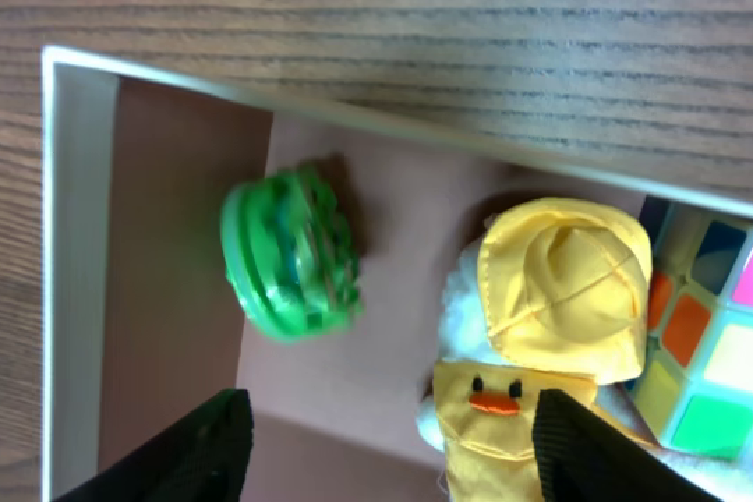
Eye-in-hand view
Along the line the hand is pointing, how far ahead of the fingertips does the green toy lie?
A) 135 millimetres B) 69 millimetres C) 35 millimetres
-> C
Q: Based on the wrist camera image, which vertical direction must the end effector shift to point directly at the green toy?
A) up B) down
-> A
What's the horizontal offset of the green toy from the tool tip in this view?
A) right: 25 millimetres B) left: 25 millimetres
-> B
